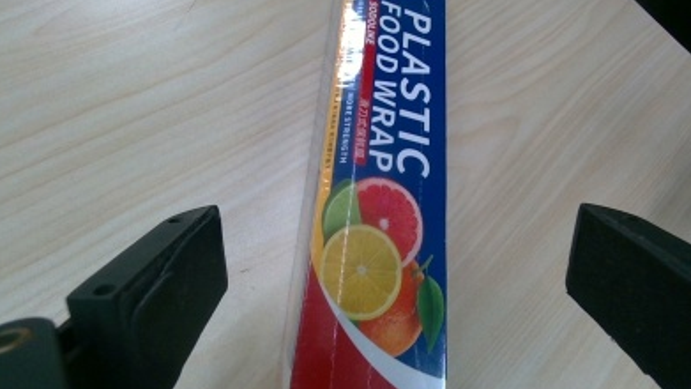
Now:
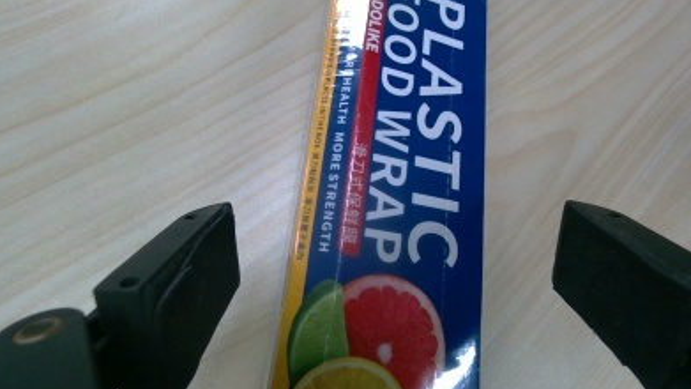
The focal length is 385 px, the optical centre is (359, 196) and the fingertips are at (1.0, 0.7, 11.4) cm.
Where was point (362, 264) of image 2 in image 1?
[368, 170]
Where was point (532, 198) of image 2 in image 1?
[488, 164]
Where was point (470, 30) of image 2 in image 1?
[435, 34]
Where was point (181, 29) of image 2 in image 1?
[222, 37]
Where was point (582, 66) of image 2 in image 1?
[523, 71]
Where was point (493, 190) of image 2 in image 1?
[458, 157]
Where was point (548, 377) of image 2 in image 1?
[503, 292]
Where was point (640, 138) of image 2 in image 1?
[569, 124]
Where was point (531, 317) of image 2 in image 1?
[489, 249]
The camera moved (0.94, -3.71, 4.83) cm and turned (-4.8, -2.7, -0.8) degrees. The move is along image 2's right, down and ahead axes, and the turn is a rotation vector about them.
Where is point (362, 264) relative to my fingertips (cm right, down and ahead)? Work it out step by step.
In image 1: (368, 170)
Lens distortion: small
Without the rotation = (368, 170) rotated by (4.8, 2.7, 0.8) degrees = (387, 137)
Parallax in y = 137 − 264 = -127 px
Pixels from centre = 137 − 196 = -59 px
Depth = (focal length × move down − pixels from centre × move ahead) / parallax = (385 × (-3.71) − (-59) × 4.83) / (-127) = (-1428.35 − (-284.97)) / (-127) = -1143.38 / (-127) = 9.0 cm
Right of the camera = (x − centre x) × depth / focal length = (362 − 359) × 9.0 / 385 = 0.1 cm
Down from the camera = (y − centre y) × depth / focal length = (264 − 196) × 9.0 / 385 = 1.6 cm
Offset = (right, down, depth) − fingertips = (0.1, 1.6, 9.0) − (1.0, 0.7, 11.4) = (-0.9, 0.9, -2.4) cm
Between the fingers? maybe
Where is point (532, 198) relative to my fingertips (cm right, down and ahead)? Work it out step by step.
In image 1: (488, 164)
Lens distortion: small
Without the rotation = (488, 164) rotated by (4.8, 2.7, 0.8) degrees = (511, 132)
Parallax in y = 132 − 198 = -66 px
Pixels from centre = 132 − 196 = -64 px
Depth = (focal length × move down − pixels from centre × move ahead) / parallax = (385 × (-3.71) − (-64) × 4.83) / (-66) = (-1428.35 − (-309.12)) / (-66) = -1119.23 / (-66) = 17.0 cm
Right of the camera = (x − centre x) × depth / focal length = (532 − 359) × 17.0 / 385 = 7.6 cm
Down from the camera = (y − centre y) × depth / focal length = (198 − 196) × 17.0 / 385 = 0.1 cm
Offset = (right, down, depth) − fingertips = (7.6, 0.1, 17.0) − (1.0, 0.7, 11.4) = (6.6, -0.6, 5.6) cm
Between the fingers? no
